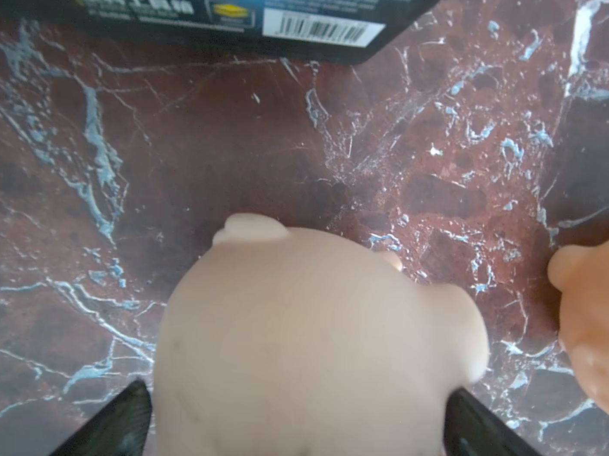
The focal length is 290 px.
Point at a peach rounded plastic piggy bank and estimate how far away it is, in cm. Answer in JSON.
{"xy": [316, 356], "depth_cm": 7.0}
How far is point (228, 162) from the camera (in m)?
0.147
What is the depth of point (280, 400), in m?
0.067
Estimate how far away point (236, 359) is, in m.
0.070
